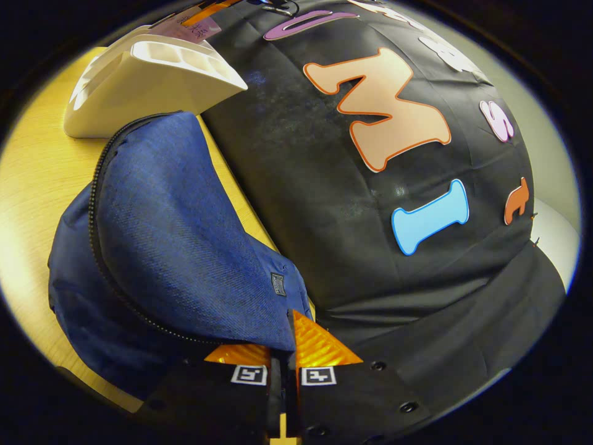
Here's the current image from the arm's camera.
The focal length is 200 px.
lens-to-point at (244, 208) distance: 19.9 inches
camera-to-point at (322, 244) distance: 21.7 inches
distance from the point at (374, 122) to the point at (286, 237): 16.8 inches
